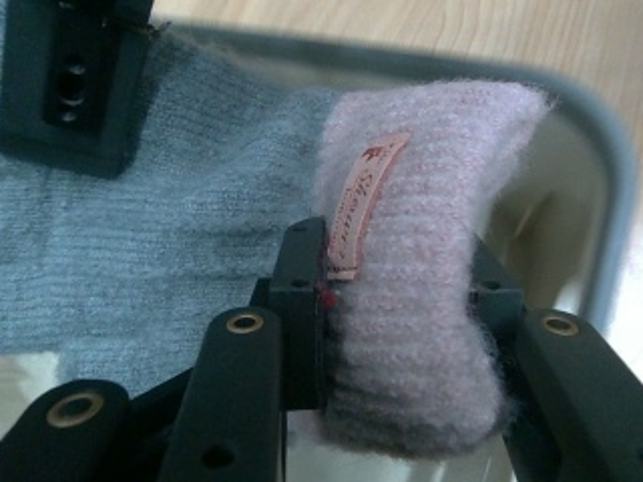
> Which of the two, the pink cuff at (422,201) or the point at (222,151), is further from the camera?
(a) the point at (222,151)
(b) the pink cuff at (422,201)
(a) the point at (222,151)
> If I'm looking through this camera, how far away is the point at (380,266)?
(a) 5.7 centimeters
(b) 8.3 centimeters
(b) 8.3 centimeters
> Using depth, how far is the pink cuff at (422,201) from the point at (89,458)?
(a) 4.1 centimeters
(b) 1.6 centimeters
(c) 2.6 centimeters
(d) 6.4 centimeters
(d) 6.4 centimeters
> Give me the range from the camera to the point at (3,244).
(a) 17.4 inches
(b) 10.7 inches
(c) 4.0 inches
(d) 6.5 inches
(c) 4.0 inches
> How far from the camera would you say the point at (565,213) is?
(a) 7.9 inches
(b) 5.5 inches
(a) 7.9 inches
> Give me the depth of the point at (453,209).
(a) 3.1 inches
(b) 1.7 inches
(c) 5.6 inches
(a) 3.1 inches
